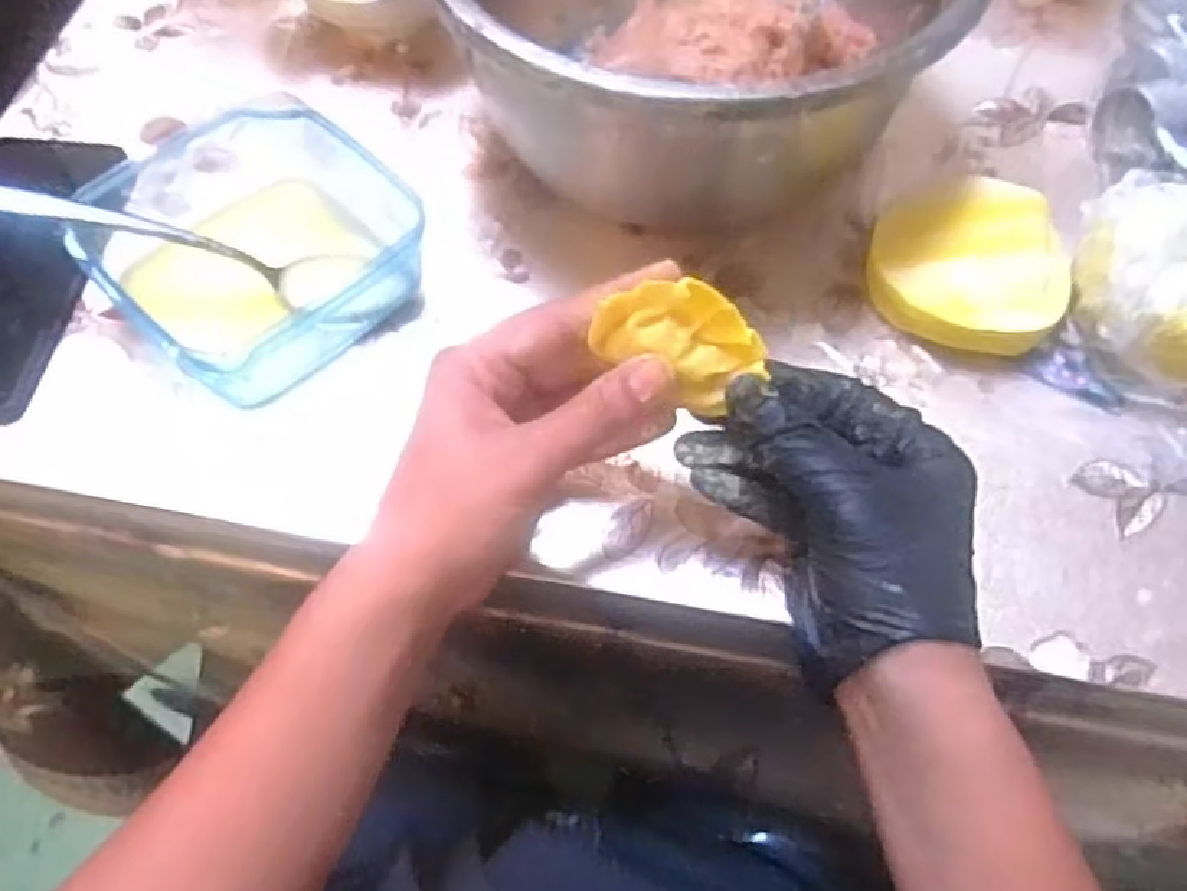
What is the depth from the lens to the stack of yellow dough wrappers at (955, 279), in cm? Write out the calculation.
Opposite edges: (863, 268), (1071, 268)
Real size across the line of sight ≈ 9.6 cm
Size in the image = 1071 - 863 = 208 px
Focal length ≈ 990 px
Distance = focal length * real size / size in the image = 990 * 9.6 / 208 = 45.7 cm
